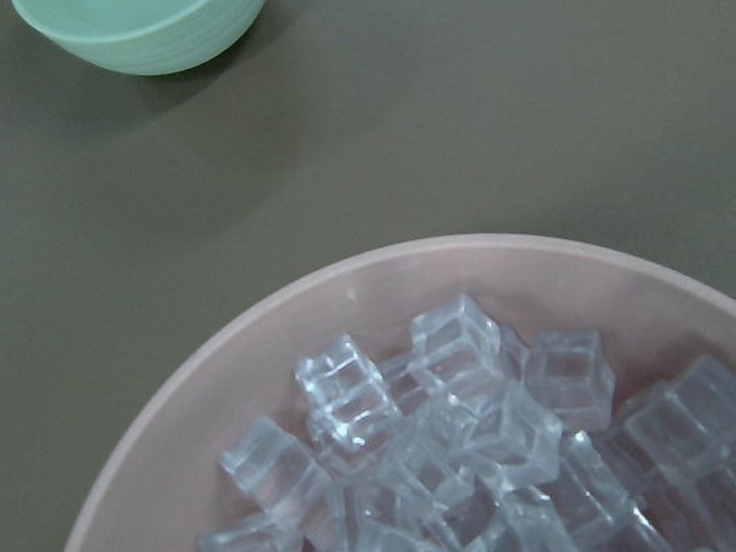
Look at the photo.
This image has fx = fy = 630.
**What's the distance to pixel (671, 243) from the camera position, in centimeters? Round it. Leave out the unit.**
25

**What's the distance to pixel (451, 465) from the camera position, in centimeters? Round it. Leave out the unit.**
18

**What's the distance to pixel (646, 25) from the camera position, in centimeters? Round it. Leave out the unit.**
29

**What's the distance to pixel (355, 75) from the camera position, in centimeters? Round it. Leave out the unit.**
32

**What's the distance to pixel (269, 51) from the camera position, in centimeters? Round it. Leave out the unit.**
33

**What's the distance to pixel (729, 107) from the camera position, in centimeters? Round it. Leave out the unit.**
27

